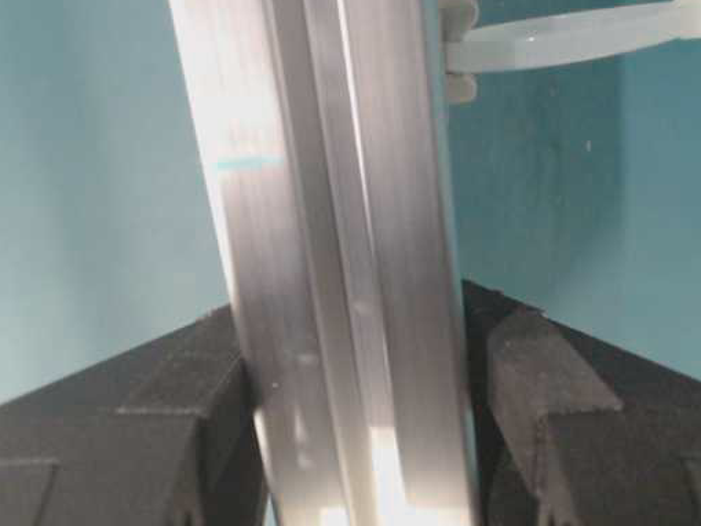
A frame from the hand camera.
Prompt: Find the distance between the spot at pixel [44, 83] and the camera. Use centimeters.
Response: About 24.6 centimeters from the camera.

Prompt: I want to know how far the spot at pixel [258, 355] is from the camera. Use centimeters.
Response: That's 12.3 centimeters.

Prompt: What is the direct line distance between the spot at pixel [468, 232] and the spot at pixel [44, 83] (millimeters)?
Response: That's roughly 125 millimeters.

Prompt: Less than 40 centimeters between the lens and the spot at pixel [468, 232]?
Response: Yep.

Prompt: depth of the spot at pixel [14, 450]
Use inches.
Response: The camera is 3.3 inches from the spot at pixel [14, 450].

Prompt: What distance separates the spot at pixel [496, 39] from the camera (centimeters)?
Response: I'd say 15.4 centimeters.

